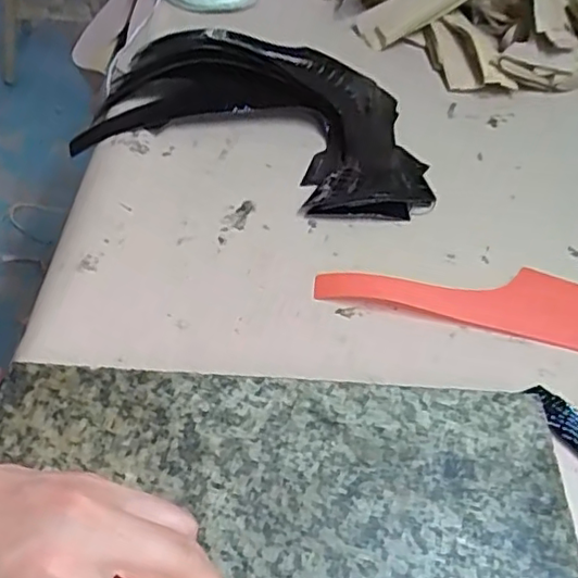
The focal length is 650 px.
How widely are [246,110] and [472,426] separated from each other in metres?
0.331

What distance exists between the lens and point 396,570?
0.943 ft

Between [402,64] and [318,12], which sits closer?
[402,64]

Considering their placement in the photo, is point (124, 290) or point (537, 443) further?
point (124, 290)

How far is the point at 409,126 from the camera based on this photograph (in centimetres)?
59.4

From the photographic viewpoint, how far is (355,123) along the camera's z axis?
0.557 m

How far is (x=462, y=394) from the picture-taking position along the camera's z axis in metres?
0.361

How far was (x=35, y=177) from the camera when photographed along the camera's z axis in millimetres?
1631

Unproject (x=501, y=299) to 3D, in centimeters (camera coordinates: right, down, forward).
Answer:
(14.5, 0.8, 44.5)

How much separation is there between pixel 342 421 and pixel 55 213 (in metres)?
1.291

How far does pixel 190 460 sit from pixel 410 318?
0.183 meters

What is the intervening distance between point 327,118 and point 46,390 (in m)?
0.326

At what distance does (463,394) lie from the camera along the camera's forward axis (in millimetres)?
361

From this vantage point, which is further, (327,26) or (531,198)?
(327,26)

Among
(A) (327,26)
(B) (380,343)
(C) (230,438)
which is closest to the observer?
(C) (230,438)

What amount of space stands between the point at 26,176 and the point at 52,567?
158.5 cm

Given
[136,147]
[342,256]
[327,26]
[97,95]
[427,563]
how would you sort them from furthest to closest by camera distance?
[327,26], [97,95], [136,147], [342,256], [427,563]

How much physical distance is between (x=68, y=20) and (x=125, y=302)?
1.578 m

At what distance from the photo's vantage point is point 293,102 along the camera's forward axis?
0.566 m

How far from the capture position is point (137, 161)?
0.523 meters

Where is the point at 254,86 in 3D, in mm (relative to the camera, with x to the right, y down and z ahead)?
(-29, -166, 573)

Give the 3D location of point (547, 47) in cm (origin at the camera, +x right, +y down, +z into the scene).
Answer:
(23.5, -21.5, 62.6)

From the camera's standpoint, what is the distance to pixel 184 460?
0.318 meters
